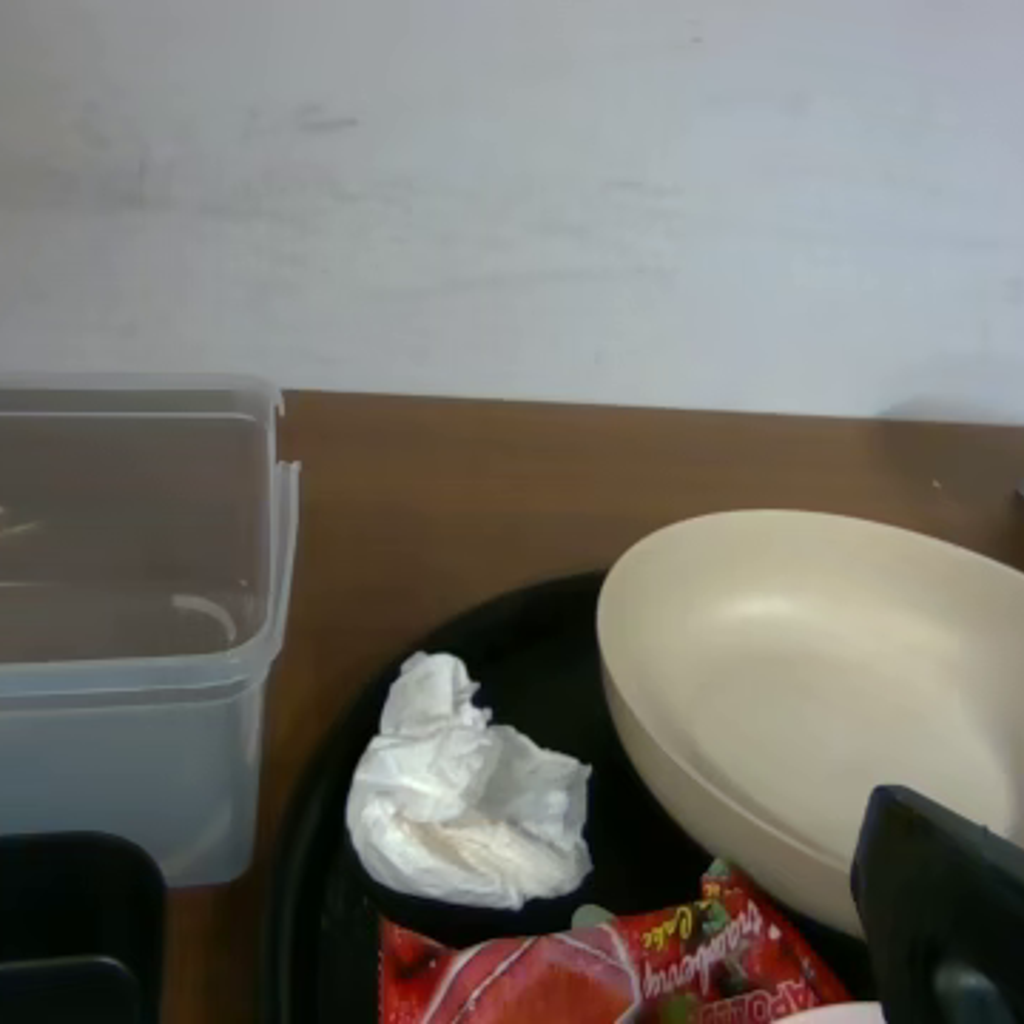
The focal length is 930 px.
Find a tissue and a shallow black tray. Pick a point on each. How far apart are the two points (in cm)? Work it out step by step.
Tissue: pixel (465, 809), depth ~ 29.2 cm
Shallow black tray: pixel (521, 641), depth ~ 39.3 cm
Difference across the image ~ 4.8 cm
Depth difference = 39.3 - 29.2 = 10.1 cm
Distance = sqrt(difference across the image**2 + depth difference**2) = sqrt(4.8**2 + 10.1**2) = 11.2 cm
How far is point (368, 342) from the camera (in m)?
0.616
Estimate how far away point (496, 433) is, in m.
0.589
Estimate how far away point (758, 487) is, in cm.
54.6
